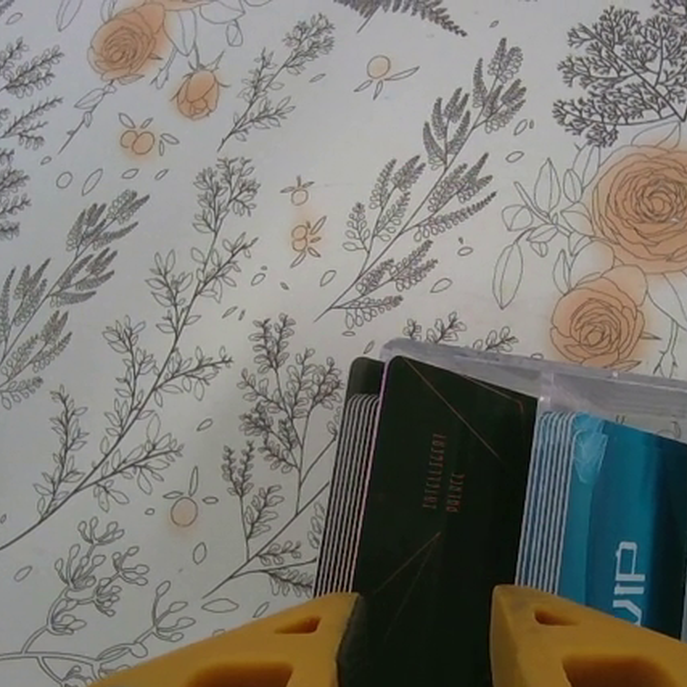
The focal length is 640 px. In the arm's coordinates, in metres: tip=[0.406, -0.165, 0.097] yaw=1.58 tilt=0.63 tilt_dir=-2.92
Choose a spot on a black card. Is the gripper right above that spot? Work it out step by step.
Black card: pixel (446, 497)
Spot straight below the gripper: (452, 592)
Offset right in the image ≈ 0.000 m
Offset up in the image ≈ 0.018 m
Image right, in the arm's axes = (cos(yaw), sin(yaw)) = (cos(1.58), sin(1.58)) = (-0.009, 1.000)
Image up, in the arm's axes = (-sin(yaw), cos(yaw)) = (-1.000, -0.009)
Move = offset right × image right + offset up × image up = 0.000 × (-0.009, 1.000) + 0.018 × (-1.000, -0.009) = (-0.018, 0.000) m
New position = tip + move = (0.406, -0.165) + (-0.018, 0.000) = (0.388, -0.165) m
Distance to move = √((-0.018)² + 0.000²) = 0.018 m
Lined up (within 0.02 m)? 0.018 < 0.02, so yes
